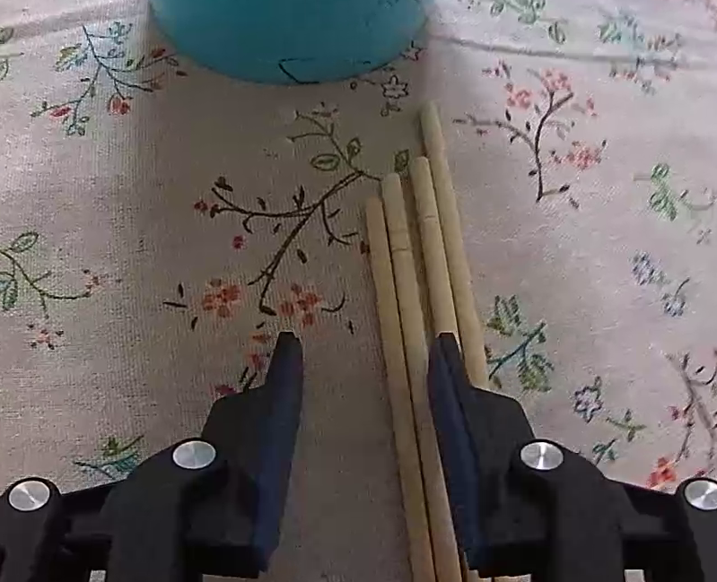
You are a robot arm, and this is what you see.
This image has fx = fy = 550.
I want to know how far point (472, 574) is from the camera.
I'd estimate 114 mm.
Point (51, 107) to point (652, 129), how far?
My estimate is 204 mm.
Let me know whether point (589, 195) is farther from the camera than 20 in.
no
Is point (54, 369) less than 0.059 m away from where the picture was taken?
no
